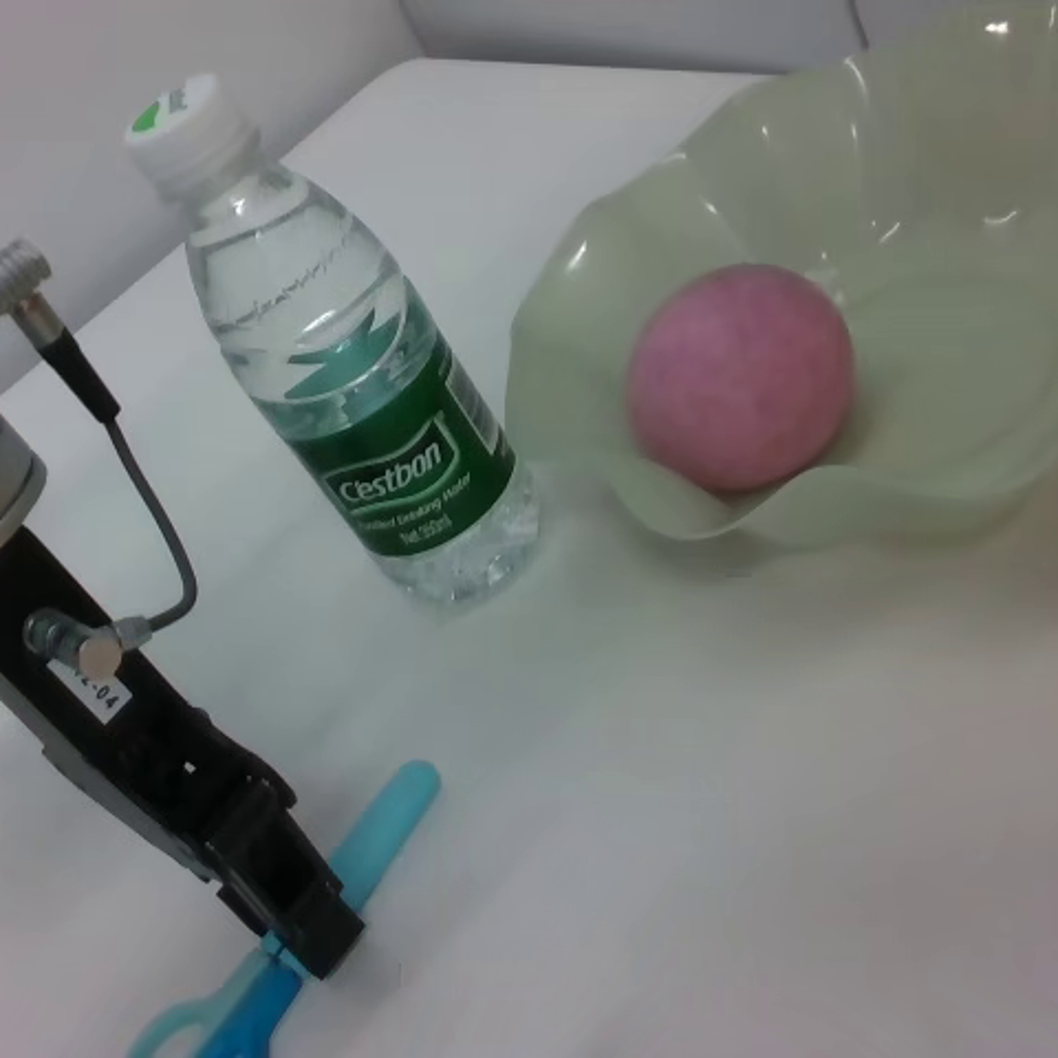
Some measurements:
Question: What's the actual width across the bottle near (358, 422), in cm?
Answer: 5.7

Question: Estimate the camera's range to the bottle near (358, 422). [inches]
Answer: 15.2

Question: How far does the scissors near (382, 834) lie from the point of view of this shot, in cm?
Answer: 37.6

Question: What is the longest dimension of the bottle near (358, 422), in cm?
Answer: 17.9

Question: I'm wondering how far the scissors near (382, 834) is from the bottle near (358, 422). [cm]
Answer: 11.8

